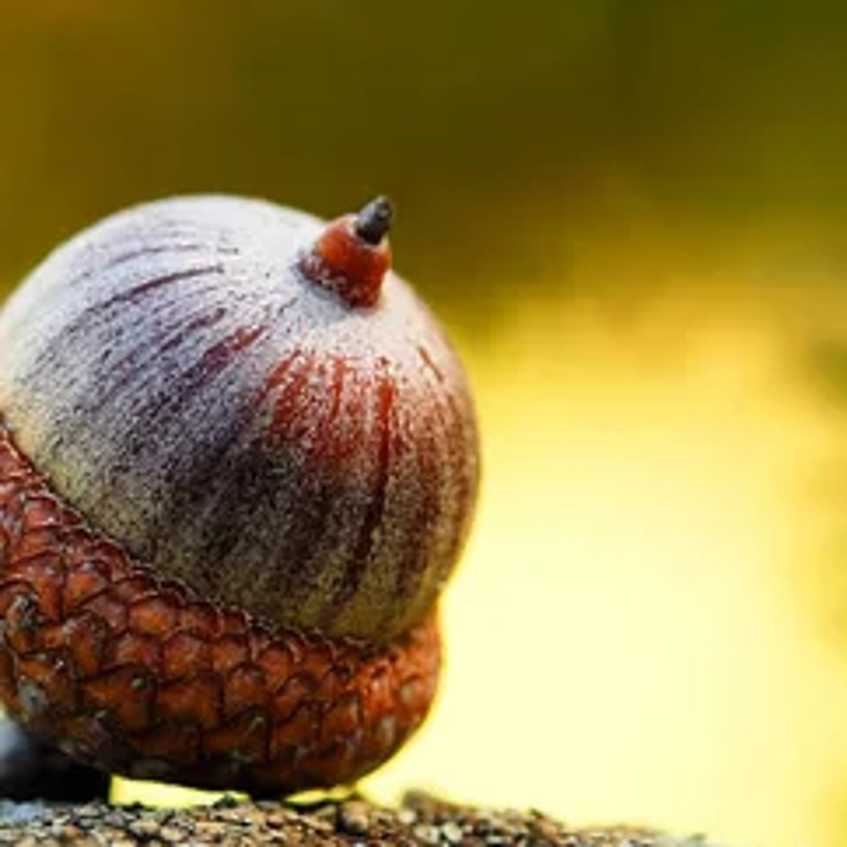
[request] How much distance separates the camera from the acorn (inches)? No need to be exact. Leave out the unit.
[reply] 4
[request] What's the depth of the brown acorn shell in this frame (inches)? No need to be exact. Leave out the unit.
[reply] 4
